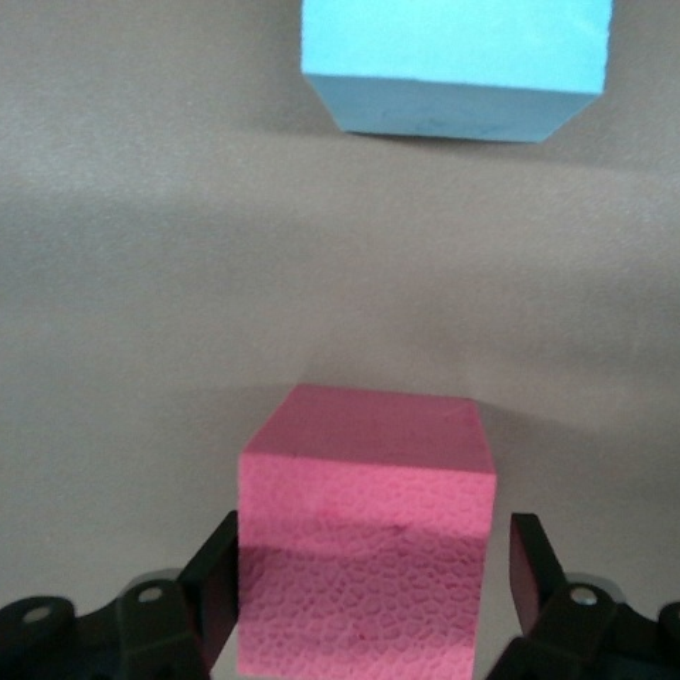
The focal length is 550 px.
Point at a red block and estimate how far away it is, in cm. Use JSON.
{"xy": [369, 539], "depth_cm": 12.8}
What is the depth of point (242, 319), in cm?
17.7
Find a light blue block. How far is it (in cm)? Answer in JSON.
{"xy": [455, 64], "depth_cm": 10.8}
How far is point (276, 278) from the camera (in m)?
0.175
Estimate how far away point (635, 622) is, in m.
0.110
